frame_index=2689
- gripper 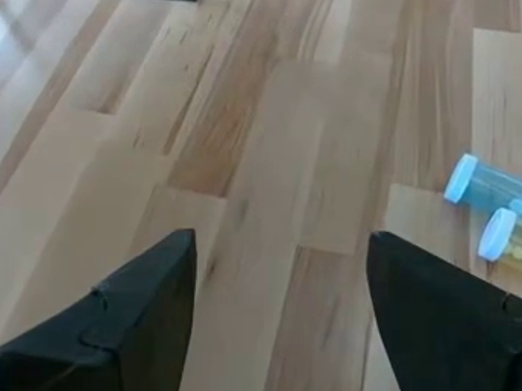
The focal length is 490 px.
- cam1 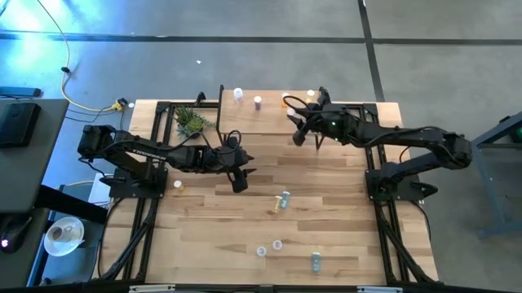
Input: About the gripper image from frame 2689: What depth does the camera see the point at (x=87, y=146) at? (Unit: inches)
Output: ~11.9 inches
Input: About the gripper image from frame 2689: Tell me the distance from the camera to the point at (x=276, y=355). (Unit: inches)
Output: ~9.2 inches
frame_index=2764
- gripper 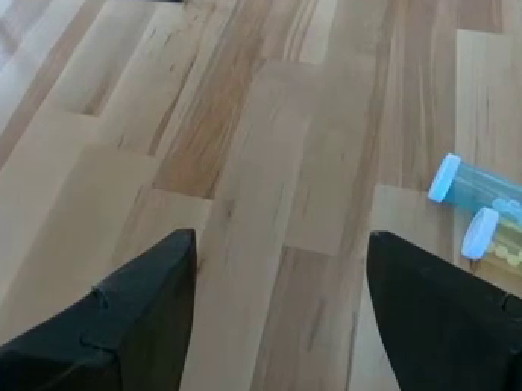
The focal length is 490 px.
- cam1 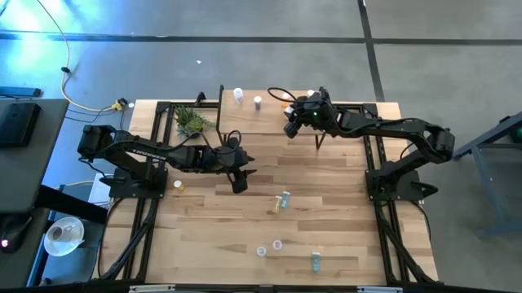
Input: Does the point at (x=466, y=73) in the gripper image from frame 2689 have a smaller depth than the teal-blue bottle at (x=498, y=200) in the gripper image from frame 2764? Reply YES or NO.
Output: NO
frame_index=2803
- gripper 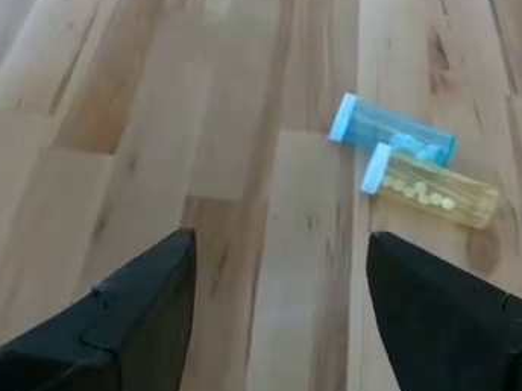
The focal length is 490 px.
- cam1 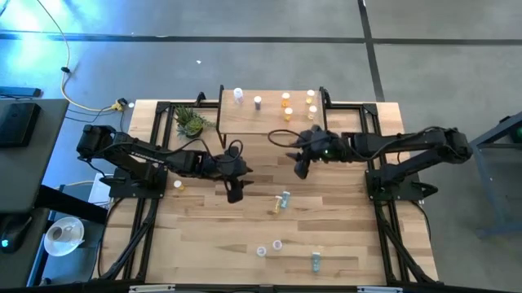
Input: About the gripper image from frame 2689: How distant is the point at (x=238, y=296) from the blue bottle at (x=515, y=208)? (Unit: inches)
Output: ~5.7 inches
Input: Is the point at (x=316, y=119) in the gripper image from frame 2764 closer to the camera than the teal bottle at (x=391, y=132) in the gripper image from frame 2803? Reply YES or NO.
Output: NO
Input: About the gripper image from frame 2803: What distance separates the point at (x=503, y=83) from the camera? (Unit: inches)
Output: ~11.7 inches
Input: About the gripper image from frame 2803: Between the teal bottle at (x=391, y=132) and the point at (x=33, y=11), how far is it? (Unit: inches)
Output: ~9.8 inches
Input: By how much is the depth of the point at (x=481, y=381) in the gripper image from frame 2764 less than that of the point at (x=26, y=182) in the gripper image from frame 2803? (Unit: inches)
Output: 7.5 inches
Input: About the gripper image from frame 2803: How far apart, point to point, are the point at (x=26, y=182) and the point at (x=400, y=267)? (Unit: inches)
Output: ~9.0 inches
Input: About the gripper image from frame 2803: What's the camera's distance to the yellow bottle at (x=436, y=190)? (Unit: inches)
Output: ~10.1 inches
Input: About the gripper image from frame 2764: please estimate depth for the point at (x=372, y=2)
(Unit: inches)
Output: ~14.3 inches
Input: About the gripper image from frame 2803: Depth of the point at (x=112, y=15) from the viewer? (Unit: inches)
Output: ~12.6 inches
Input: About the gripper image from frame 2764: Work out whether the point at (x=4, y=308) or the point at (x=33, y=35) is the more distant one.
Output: the point at (x=33, y=35)
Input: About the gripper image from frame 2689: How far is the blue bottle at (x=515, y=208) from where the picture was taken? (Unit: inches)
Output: ~9.9 inches
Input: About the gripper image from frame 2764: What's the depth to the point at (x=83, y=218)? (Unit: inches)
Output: ~10.7 inches
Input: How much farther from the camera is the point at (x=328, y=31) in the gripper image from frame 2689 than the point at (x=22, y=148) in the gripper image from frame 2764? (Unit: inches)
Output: 1.9 inches
